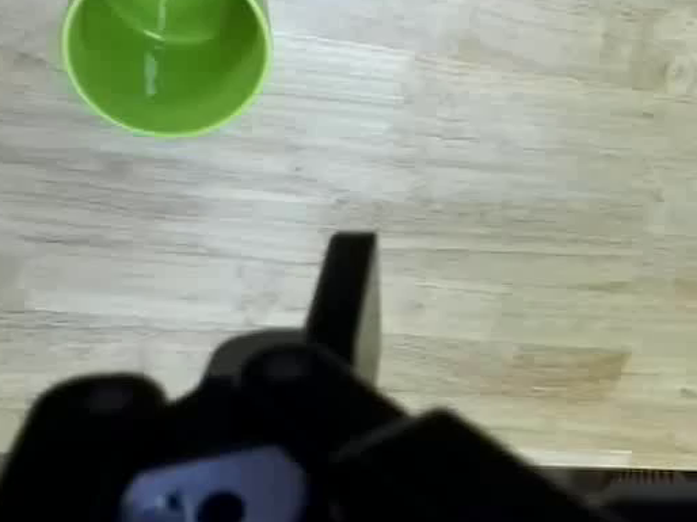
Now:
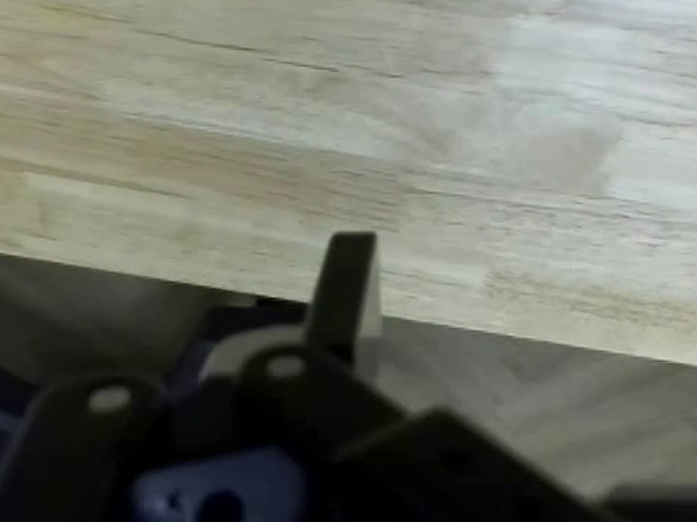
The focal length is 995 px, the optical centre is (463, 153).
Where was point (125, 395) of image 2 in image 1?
on the gripper
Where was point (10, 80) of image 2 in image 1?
out of view
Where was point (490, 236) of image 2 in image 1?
out of view
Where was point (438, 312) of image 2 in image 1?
out of view
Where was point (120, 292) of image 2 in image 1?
out of view
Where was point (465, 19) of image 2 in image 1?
out of view
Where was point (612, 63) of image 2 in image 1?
[5, 192]
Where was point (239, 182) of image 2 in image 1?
out of view
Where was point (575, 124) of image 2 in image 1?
out of view
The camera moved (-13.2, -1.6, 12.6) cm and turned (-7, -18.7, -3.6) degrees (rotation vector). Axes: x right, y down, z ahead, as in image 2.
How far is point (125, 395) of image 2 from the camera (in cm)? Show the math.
Same point in image 1: it moves with the camera, so can't triangulate
Depth by eye: about 10.8 cm
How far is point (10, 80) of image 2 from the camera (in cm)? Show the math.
Same point in image 1: out of view, so can't triangulate
Depth by eye: about 51.0 cm
